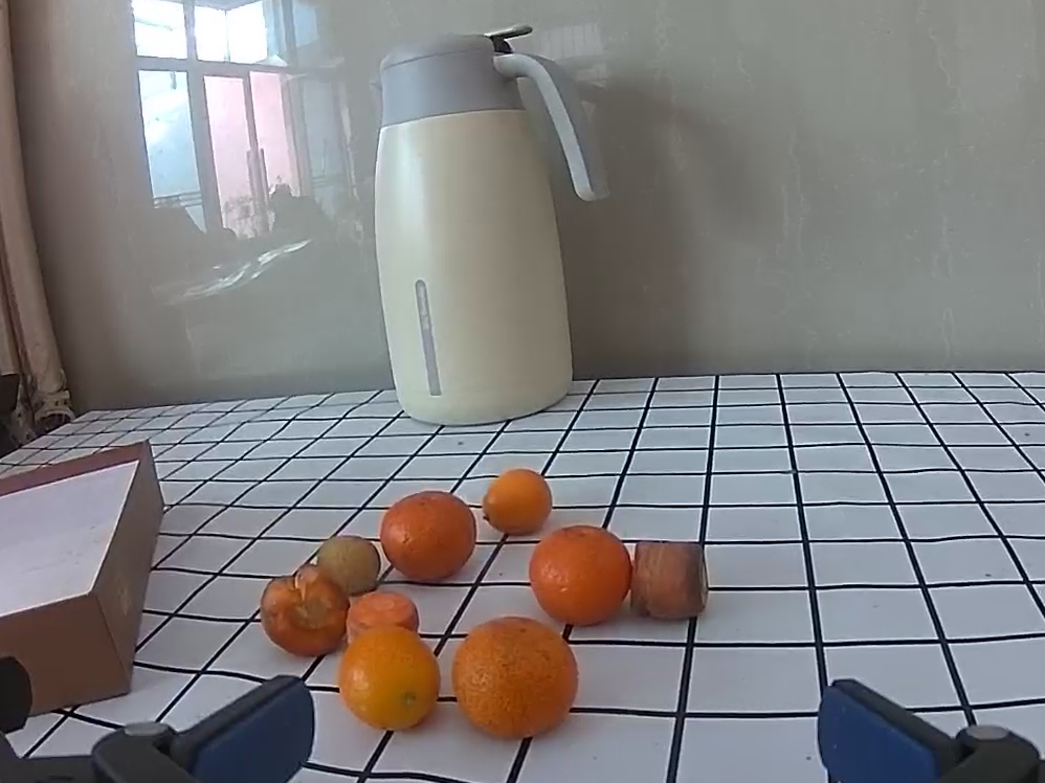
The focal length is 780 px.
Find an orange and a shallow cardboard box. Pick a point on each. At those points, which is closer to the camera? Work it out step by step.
Orange: pixel (514, 666), depth ~ 23.3 cm
Shallow cardboard box: pixel (31, 566), depth ~ 38.5 cm
Compare the depths: 23.3 < 38.5
Closer to the camera: orange
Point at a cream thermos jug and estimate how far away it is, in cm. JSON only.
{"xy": [468, 231], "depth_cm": 49.3}
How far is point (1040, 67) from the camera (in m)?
0.472
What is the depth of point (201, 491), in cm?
48.2
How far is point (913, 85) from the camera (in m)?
0.506
